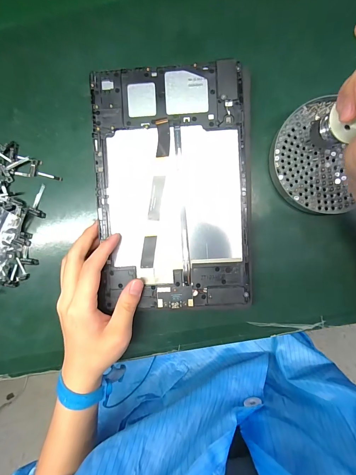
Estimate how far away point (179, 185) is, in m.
0.271
